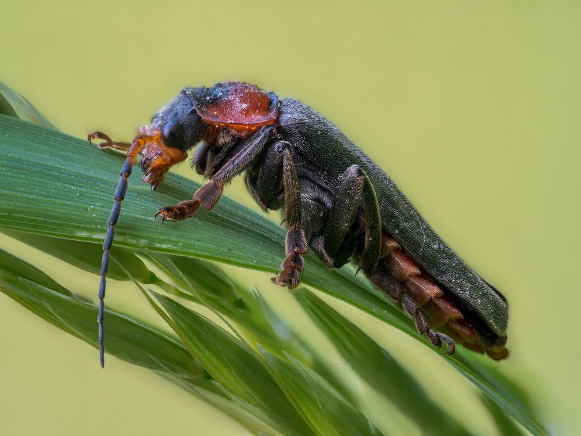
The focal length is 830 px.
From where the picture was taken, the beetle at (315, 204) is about 1 inch away.
